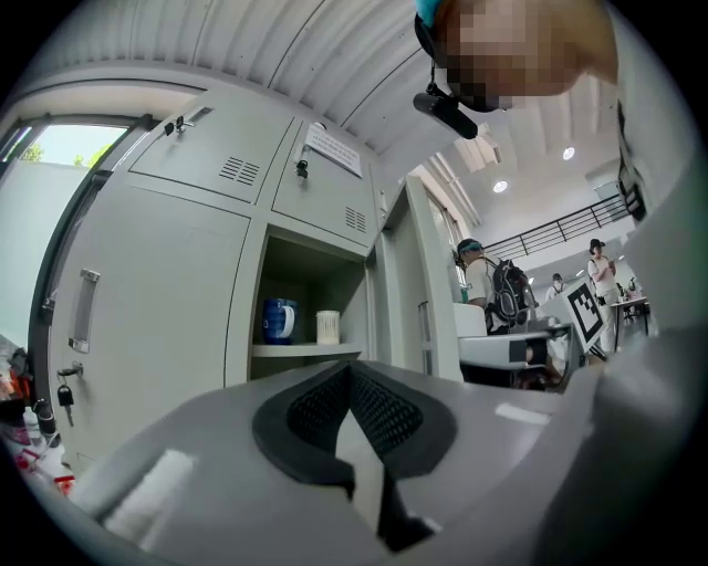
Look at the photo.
point (x=397, y=134) observed depth - 1395 mm
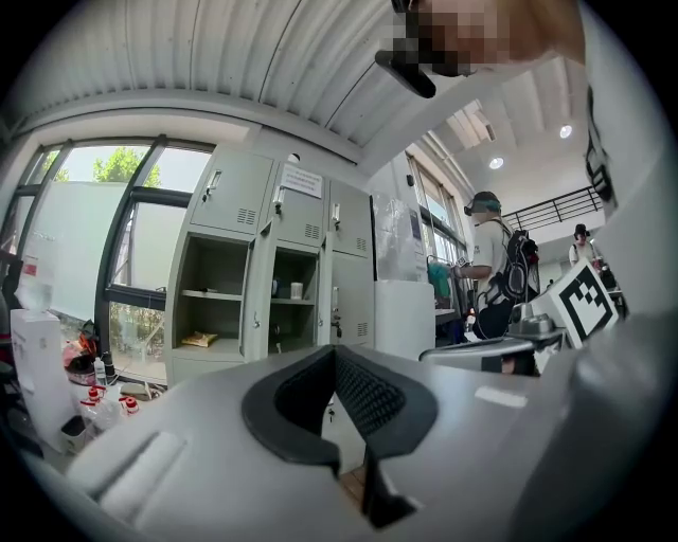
point (x=288, y=262) observed depth - 852 mm
